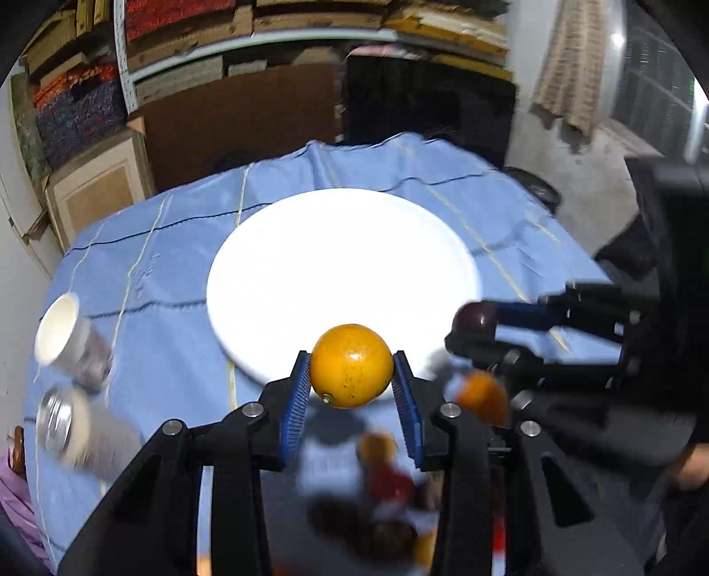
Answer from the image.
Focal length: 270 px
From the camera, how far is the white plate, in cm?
28.7 cm
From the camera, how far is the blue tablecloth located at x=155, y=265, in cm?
29.2 cm
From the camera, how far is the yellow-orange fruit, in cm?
10.2 cm
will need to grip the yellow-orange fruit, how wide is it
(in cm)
3.5 cm
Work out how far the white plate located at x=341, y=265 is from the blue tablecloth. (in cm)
24.8 cm
